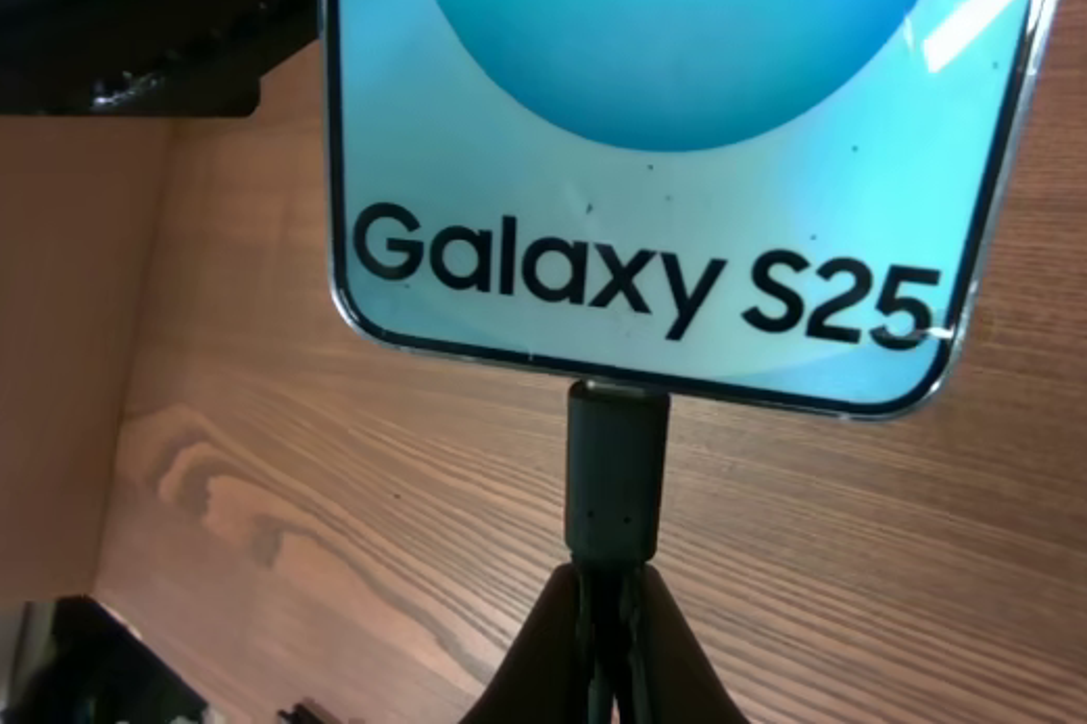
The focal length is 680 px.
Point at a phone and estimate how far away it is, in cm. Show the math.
Position in the image: (668, 163)
Edges: (330, 195), (1000, 195)
Span in the image = 1000 − 330 = 670 px
True span ≈ 6.8 cm
Depth = focal length × true span ÷ span in the image = 680 × 6.8 ÷ 670 = 6.9 cm
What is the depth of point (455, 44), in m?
0.068
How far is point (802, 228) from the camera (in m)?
0.067
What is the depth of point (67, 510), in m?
0.704
